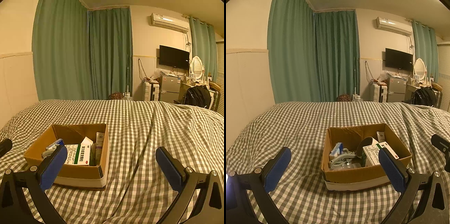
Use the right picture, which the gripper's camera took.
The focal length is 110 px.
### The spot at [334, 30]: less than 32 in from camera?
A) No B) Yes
A) No

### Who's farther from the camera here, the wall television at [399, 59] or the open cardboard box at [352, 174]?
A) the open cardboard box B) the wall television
B) the wall television

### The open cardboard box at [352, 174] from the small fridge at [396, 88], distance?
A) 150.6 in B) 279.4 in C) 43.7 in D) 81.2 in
D) 81.2 in

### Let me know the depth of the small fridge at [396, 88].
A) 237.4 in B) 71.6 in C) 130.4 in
B) 71.6 in

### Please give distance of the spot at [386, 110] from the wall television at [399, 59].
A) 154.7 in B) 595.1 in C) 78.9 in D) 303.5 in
C) 78.9 in

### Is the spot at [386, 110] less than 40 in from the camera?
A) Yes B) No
A) Yes

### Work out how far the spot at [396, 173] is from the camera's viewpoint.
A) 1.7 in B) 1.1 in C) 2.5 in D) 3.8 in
C) 2.5 in

